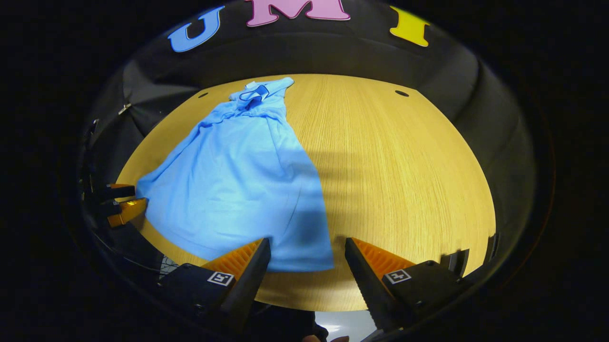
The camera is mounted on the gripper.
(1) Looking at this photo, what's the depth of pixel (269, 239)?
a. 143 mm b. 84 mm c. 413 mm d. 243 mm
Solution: a
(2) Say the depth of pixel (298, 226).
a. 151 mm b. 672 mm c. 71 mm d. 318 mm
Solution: a
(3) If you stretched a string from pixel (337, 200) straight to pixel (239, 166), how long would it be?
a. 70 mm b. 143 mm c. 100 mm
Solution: b
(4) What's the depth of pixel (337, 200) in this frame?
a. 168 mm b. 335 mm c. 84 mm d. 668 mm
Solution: a
